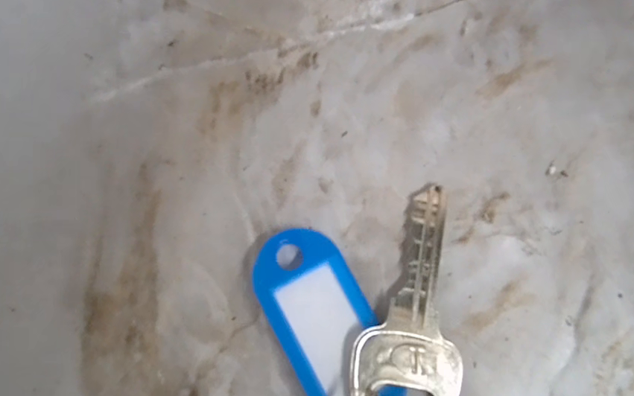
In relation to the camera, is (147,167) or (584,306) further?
(147,167)

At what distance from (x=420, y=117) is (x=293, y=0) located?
0.152 feet

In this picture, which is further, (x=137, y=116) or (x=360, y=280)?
(x=137, y=116)

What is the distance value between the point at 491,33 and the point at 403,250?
0.186 feet

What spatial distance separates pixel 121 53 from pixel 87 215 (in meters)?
0.043

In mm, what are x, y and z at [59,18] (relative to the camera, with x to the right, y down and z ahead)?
(-71, -45, 154)

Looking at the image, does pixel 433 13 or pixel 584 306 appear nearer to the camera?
pixel 584 306

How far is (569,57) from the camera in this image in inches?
4.89

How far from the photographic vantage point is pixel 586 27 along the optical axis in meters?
0.126

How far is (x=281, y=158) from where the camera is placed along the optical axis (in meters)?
0.130

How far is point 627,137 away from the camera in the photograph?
0.382 ft

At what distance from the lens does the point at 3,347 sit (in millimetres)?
130

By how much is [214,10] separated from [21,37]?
0.056 meters

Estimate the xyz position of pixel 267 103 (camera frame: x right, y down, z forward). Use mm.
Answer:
(-12, -22, 135)

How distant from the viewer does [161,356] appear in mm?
122

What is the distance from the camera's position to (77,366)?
12.5 centimetres

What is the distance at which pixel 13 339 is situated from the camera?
130 mm

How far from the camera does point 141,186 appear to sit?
0.135 meters

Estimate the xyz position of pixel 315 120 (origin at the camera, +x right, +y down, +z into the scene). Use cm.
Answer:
(0.0, -1.7, 13.2)

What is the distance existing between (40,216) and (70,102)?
0.099ft
